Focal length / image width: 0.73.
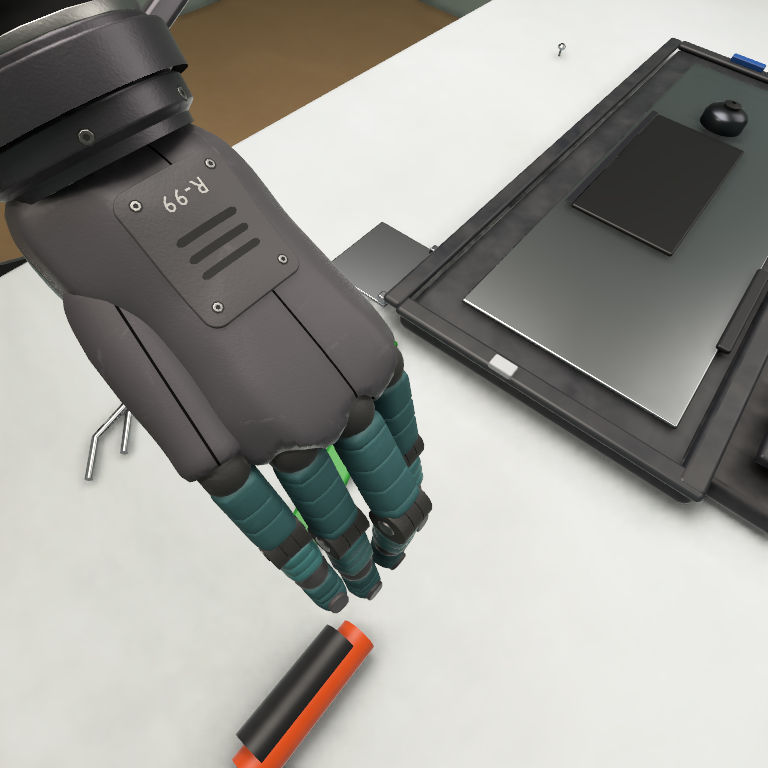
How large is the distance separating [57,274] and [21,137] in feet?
0.10

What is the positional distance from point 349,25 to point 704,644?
9.167ft

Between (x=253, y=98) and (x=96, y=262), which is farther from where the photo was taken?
(x=253, y=98)

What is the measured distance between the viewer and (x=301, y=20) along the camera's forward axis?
8.242 ft

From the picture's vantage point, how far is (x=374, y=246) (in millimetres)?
606

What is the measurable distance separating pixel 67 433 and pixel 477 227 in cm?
43.3

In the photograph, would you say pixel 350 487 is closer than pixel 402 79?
Yes

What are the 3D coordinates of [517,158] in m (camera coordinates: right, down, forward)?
(0.171, -0.289, 0.727)

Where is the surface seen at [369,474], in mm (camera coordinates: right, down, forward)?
(-5, 28, 177)

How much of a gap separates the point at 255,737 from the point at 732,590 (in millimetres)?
356

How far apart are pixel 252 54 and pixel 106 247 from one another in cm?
257.5

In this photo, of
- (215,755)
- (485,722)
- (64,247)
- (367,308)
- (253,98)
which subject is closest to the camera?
(64,247)

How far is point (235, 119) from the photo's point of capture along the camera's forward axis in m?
2.04

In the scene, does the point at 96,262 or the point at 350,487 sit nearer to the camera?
the point at 96,262

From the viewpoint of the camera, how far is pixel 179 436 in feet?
0.48

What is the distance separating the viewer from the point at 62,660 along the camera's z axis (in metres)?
0.37

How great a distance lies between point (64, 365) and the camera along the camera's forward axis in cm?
49.3

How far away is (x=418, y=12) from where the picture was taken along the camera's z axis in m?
2.66

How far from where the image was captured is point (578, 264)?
0.58 meters

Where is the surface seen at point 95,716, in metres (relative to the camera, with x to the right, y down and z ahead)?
(-0.178, 0.205, 0.350)

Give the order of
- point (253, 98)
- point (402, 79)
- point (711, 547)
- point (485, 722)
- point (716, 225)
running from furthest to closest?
point (253, 98) → point (402, 79) → point (716, 225) → point (711, 547) → point (485, 722)

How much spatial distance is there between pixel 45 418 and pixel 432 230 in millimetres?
422

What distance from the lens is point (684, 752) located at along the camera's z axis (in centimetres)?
36.6
